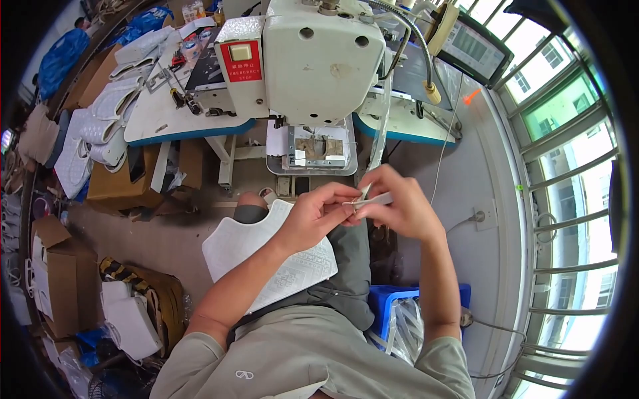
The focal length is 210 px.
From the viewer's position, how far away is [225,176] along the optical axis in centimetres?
103.4

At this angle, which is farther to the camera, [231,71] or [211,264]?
[211,264]

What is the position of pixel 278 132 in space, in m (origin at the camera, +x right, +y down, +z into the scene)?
(-0.061, -0.137, 0.367)

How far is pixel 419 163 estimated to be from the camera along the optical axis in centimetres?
101.0

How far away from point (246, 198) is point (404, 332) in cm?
62.8

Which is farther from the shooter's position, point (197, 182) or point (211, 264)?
point (197, 182)

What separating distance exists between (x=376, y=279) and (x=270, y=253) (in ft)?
2.870

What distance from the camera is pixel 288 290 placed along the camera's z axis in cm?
44.4

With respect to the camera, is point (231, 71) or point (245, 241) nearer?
point (231, 71)

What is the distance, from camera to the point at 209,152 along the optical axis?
3.232 feet

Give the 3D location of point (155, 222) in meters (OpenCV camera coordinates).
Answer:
(-0.959, 0.102, 0.998)

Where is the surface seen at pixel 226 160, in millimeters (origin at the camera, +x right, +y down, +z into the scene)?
(-462, -243, 1034)

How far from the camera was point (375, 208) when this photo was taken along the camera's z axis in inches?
10.79

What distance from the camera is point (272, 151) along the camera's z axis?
14.10 inches

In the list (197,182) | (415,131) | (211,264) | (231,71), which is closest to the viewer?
(231,71)

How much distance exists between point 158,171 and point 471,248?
111.8cm

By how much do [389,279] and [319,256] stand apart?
2.238 feet

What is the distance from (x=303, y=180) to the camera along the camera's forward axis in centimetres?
121.7

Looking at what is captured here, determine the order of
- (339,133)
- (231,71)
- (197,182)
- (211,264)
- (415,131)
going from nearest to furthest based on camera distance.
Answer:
1. (231,71)
2. (339,133)
3. (211,264)
4. (415,131)
5. (197,182)

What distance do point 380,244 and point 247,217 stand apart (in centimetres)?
87.8

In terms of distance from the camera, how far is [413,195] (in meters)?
0.263

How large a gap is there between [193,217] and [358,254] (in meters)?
0.960

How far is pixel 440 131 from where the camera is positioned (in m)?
0.574
